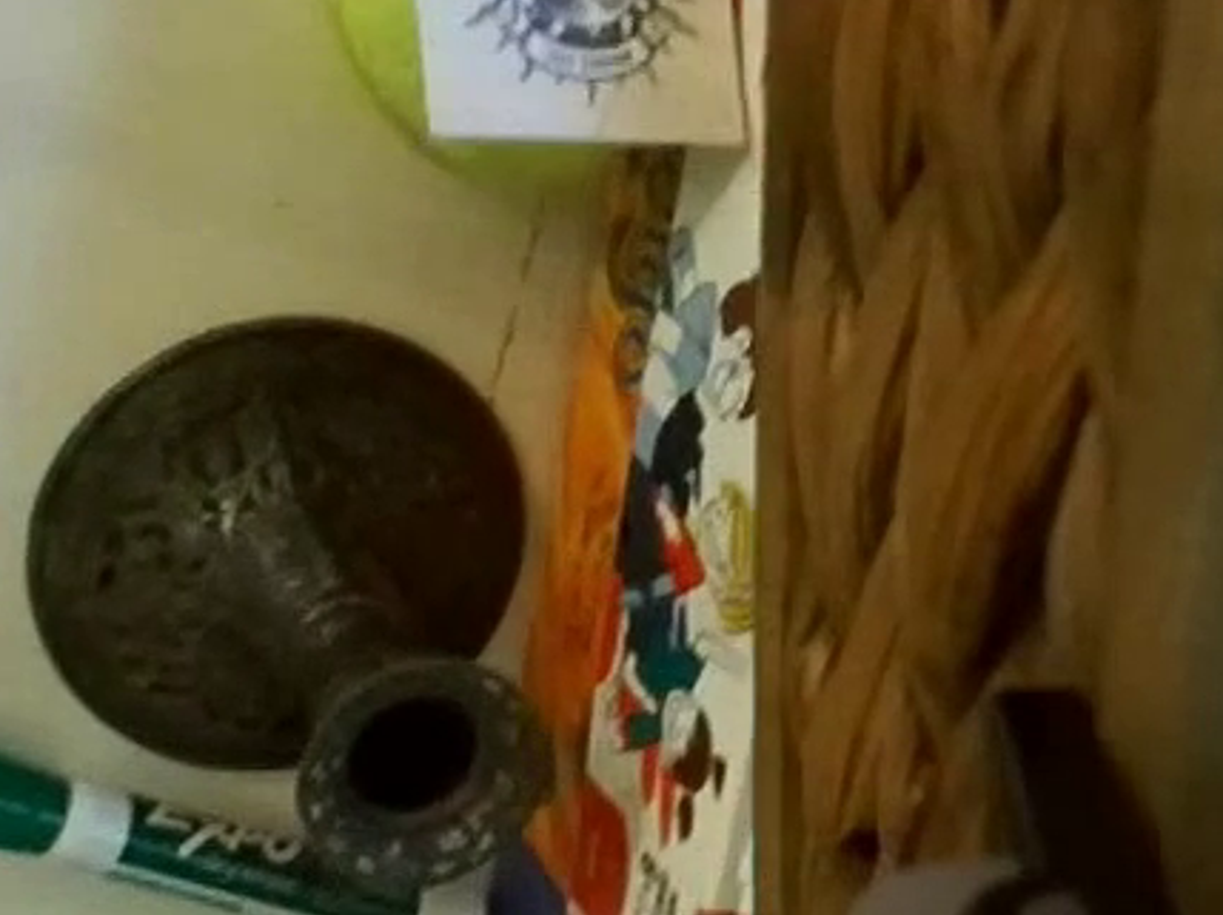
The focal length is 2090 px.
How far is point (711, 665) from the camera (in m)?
0.338
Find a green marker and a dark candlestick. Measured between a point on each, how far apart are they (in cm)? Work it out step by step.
Green marker: at (198, 850), depth ≈ 40.0 cm
Dark candlestick: at (286, 545), depth ≈ 37.1 cm
Offset in the image plane ≈ 6.3 cm
Depth offset = 40.0 - 37.1 = 2.9 cm
Total distance = √(offset in the image plane² + depth offset²) = √(6.3² + 2.9²) = 6.9 cm
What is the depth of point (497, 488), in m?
0.410
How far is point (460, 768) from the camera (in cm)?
34.2
